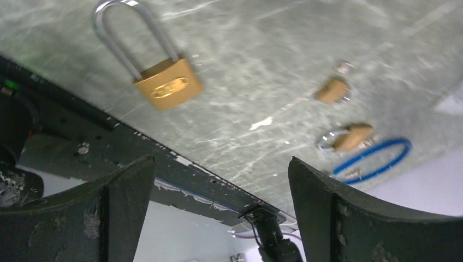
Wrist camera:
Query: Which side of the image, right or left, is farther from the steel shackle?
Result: right
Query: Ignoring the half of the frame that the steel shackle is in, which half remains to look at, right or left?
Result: right
